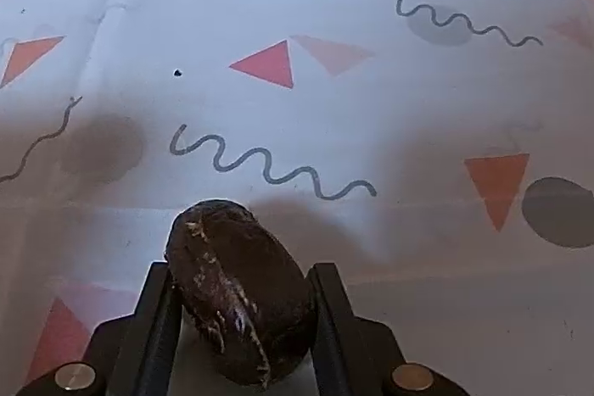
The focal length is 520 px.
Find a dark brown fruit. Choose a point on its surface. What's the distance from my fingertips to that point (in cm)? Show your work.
Where the fingertips would meet: at (245, 281), depth ≈ 12.9 cm
Dark brown fruit: at (245, 294), depth ≈ 9.7 cm
Ahead = object depth - fingertip depth = 9.7 - 12.9 = -3.2 cm
Right of the fingertips ≈ 0.0 cm
Down from the fingertips ≈ -0.7 cm
Straight-line distance = √(ahead² + right² + down²) = √((-3.2)² + 0.0² + (-0.7)²) = 3.3 cm
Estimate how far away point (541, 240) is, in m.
0.135
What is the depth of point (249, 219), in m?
0.114
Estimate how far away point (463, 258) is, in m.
0.135
